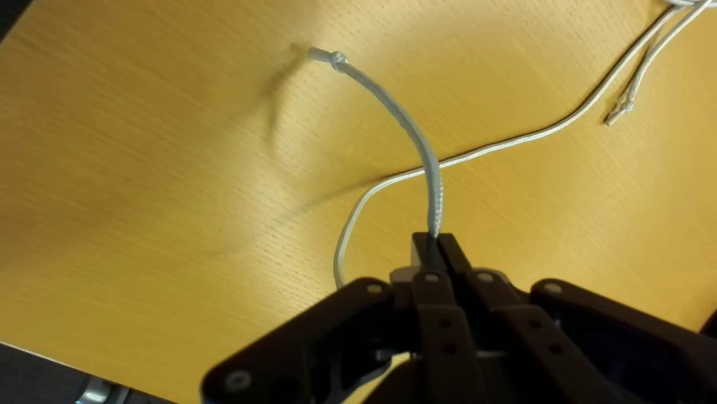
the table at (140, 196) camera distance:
30.1 centimetres
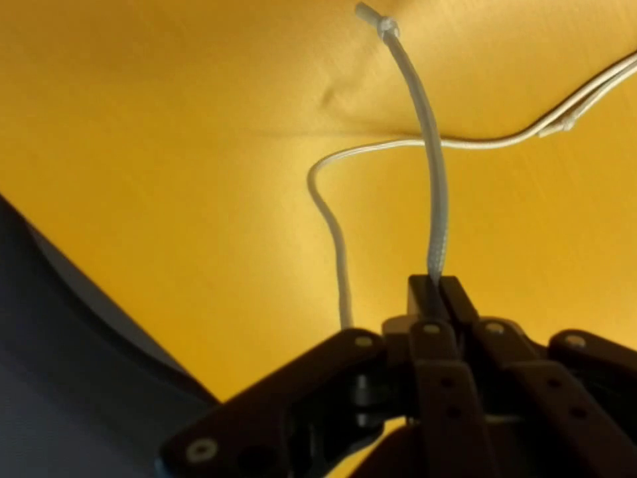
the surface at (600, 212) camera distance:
45.2 centimetres
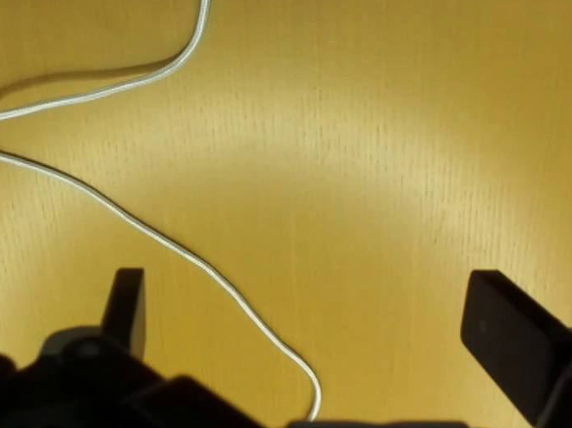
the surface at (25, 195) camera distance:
47.2 centimetres
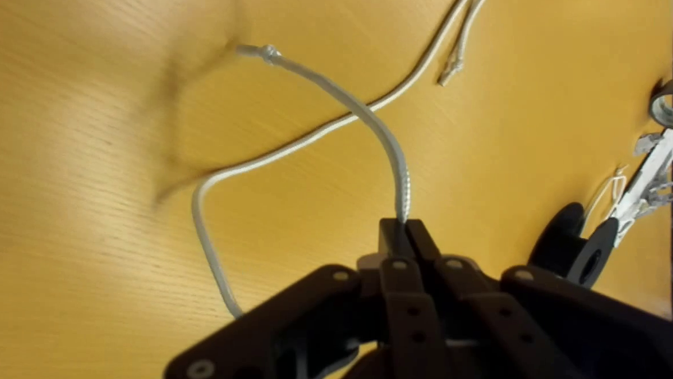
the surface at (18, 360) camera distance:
26.6 centimetres
